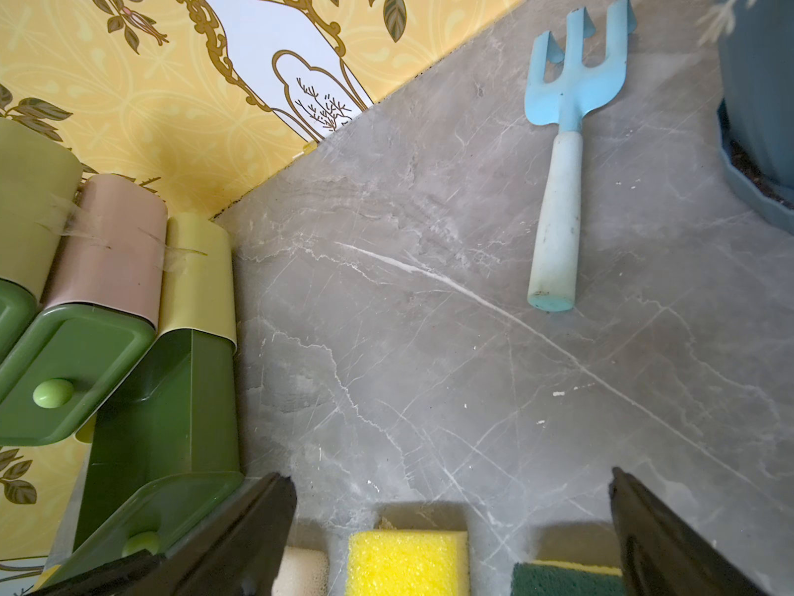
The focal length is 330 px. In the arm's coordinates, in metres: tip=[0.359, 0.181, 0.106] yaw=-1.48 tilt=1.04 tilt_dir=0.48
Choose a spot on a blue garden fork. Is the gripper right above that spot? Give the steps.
Blue garden fork: at (584, 88)
Going straight down, the gripper lands at: (549, 487)
Offset right in the picture ≈ 0.059 m
Offset up in the picture ≈ 0.210 m
Picture right, in the arm's axes = (cos(yaw), sin(yaw)) = (cos(-1.48), sin(-1.48)) = (0.091, -0.996)
Picture up, in the arm's axes = (-sin(yaw), cos(yaw)) = (0.996, 0.091)
Move = offset right · picture right + offset up · picture up = 0.059 · (0.091, -0.996) + 0.210 · (0.996, 0.091) = (0.215, -0.040) m
Goal = tip + move = (0.359, 0.181) + (0.215, -0.040) = (0.574, 0.141) m
Distance to move = √(0.215² + (-0.040)²) = 0.219 m
Lined up (within 0.02 m)? 0.219 ≥ 0.02, so no
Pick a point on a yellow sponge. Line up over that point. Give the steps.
Yellow sponge: at (399, 561)
Going straight down, the gripper lands at: (549, 487)
Offset right in the picture ≈ -0.081 m
Offset up in the picture ≈ -0.035 m
Picture right, in the arm's axes = (cos(yaw), sin(yaw)) = (cos(-1.48), sin(-1.48)) = (0.091, -0.996)
Picture up, in the arm's axes = (-sin(yaw), cos(yaw)) = (0.996, 0.091)
Move = offset right · picture right + offset up · picture up = -0.081 · (0.091, -0.996) + (-0.035) · (0.996, 0.091) = (-0.042, 0.077) m
Goal = tip + move = (0.359, 0.181) + (-0.042, 0.077) = (0.317, 0.258) m
Distance to move = √((-0.042)² + 0.077²) = 0.088 m
Already lined up (within 0.02 m)? 0.088 ≥ 0.02, so no
